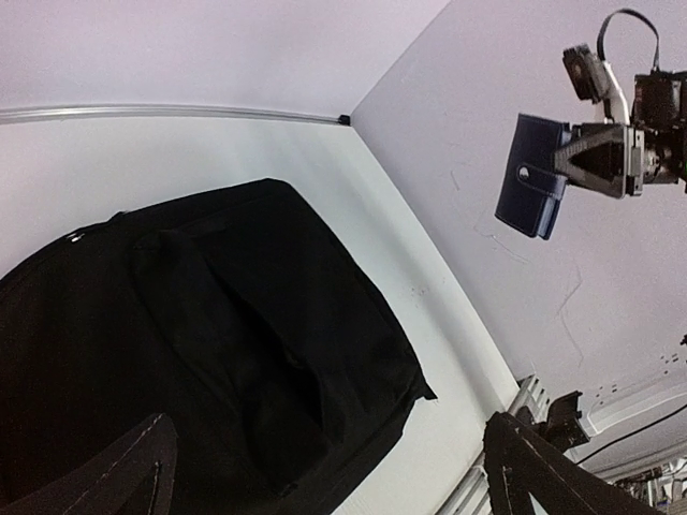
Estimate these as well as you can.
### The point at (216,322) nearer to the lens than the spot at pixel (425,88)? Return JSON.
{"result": true}

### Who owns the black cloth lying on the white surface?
Can't tell from the photo

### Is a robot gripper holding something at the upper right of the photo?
Yes, it is

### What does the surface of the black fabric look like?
It is plain black with soft folds and creases.

